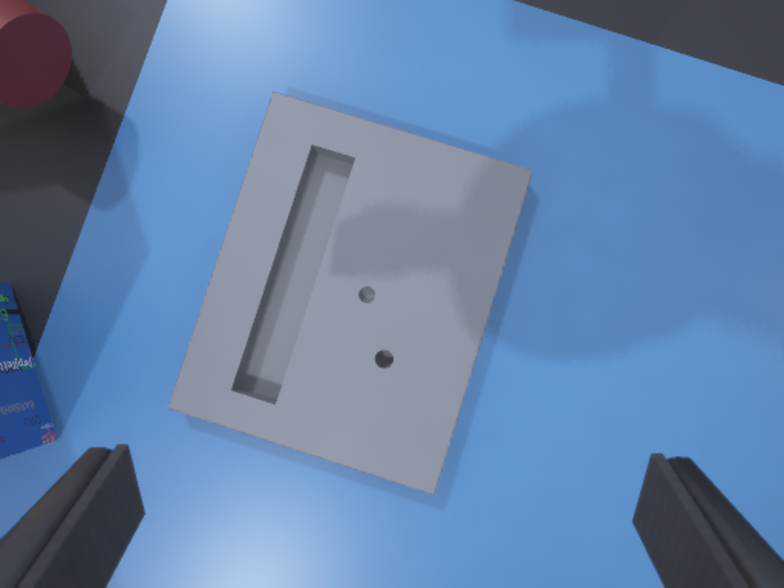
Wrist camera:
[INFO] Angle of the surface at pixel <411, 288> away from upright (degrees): 90 degrees
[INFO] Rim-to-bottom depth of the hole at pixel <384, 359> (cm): 0.6 cm
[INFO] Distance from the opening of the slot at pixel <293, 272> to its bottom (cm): 0.9 cm
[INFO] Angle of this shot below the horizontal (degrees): 87 degrees
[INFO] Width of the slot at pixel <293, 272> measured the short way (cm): 1.5 cm
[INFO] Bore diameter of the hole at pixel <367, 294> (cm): 0.6 cm
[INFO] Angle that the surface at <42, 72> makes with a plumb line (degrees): 0 degrees
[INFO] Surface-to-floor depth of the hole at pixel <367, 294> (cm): 0.3 cm
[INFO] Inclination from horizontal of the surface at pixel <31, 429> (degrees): 90 degrees
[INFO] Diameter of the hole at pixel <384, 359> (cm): 0.6 cm
